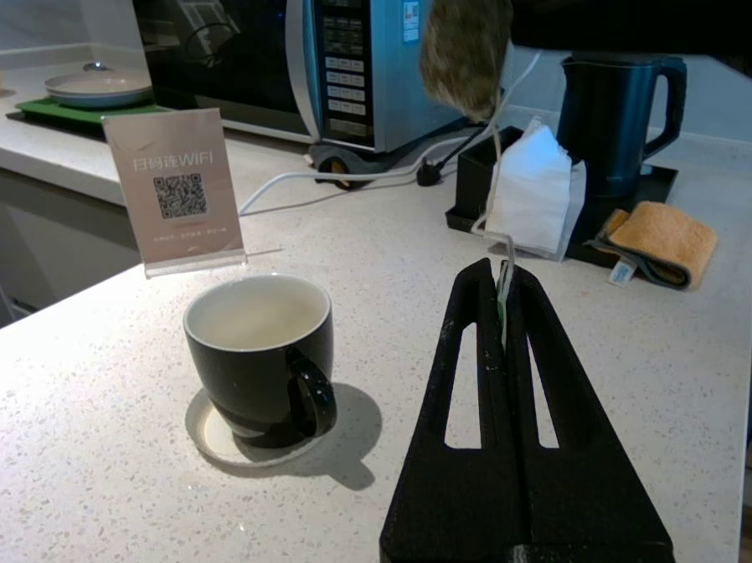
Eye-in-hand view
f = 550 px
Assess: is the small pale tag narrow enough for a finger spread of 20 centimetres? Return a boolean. true
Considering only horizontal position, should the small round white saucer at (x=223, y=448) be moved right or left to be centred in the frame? right
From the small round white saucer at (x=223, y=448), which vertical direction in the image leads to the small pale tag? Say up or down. up
